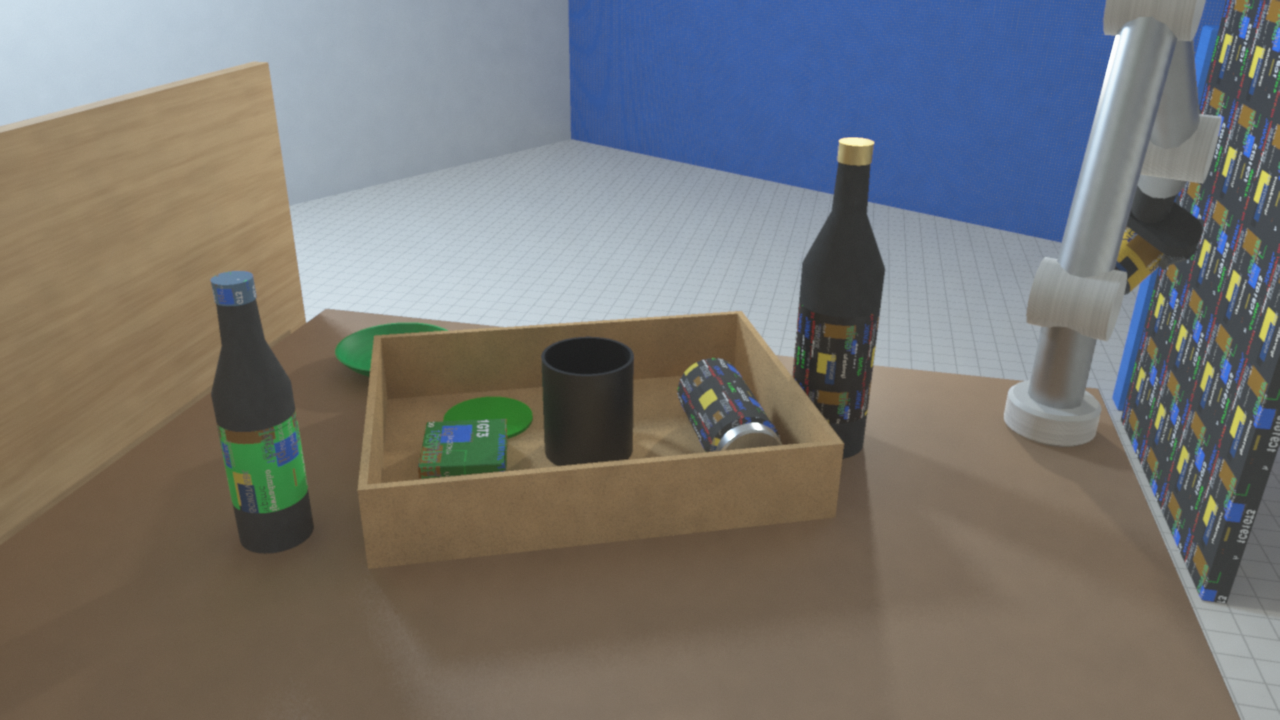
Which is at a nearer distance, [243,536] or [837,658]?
[837,658]

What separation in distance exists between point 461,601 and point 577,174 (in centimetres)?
374.6

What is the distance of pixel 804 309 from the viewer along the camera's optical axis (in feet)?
2.991

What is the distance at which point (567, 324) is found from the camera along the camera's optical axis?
3.470 feet

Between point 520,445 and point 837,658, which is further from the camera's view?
point 520,445

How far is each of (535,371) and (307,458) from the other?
0.256m

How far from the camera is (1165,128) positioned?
992 mm

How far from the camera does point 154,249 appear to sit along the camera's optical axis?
3.331 ft

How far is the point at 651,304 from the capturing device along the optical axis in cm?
297.9

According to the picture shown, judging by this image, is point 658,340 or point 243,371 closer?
point 243,371

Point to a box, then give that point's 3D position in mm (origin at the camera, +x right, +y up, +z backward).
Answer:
(463, 448), at (-163, -82, -906)

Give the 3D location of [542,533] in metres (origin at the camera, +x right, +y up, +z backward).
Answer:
(-0.081, -0.144, -0.810)

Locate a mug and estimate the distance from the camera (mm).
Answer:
(587, 401), 890 mm

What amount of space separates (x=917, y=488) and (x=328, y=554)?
0.526 metres

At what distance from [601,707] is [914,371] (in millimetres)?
626

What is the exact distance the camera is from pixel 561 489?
2.612 ft

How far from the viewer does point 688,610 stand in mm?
750

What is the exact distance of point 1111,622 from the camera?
29.23 inches

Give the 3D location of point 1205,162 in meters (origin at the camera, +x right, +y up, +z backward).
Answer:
(0.576, 0.201, -0.998)
